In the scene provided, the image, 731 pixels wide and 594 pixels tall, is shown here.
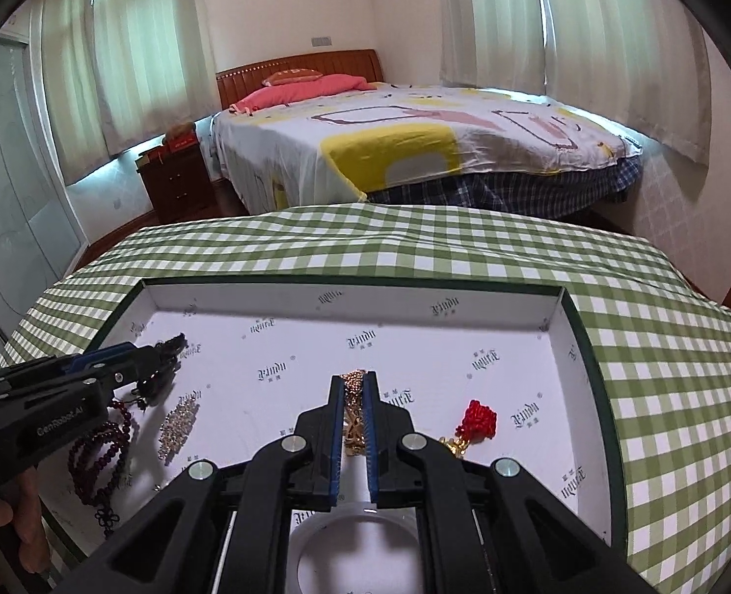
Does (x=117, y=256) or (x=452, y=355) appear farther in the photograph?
(x=117, y=256)

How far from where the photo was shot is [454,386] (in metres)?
0.16

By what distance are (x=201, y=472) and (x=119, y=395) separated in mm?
177

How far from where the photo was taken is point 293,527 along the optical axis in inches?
4.08

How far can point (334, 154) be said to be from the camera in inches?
13.83

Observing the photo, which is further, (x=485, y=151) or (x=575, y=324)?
(x=485, y=151)

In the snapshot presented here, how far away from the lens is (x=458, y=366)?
165mm

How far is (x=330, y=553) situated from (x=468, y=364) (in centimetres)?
12.5

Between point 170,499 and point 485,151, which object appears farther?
point 485,151

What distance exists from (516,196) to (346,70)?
2.32 meters

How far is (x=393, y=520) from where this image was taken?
10.4 cm

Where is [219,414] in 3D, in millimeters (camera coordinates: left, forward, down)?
(85, 152, 68)

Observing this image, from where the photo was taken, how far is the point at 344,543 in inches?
3.86

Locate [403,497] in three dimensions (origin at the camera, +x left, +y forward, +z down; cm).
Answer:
(-1.0, 6.3, 5.0)

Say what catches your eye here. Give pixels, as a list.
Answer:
- gold chain (353, 418)

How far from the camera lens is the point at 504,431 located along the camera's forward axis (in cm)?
13.1

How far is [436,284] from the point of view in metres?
0.17

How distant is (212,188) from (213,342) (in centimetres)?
199.4
